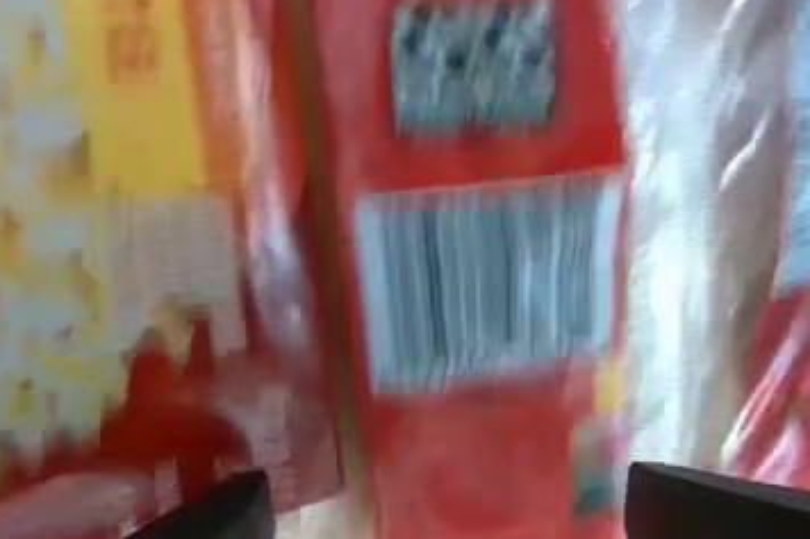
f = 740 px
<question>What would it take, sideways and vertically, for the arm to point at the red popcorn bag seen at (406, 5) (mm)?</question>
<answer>7 mm to the left / 68 mm up</answer>
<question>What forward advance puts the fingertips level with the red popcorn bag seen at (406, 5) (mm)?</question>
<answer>approximately 14 mm</answer>
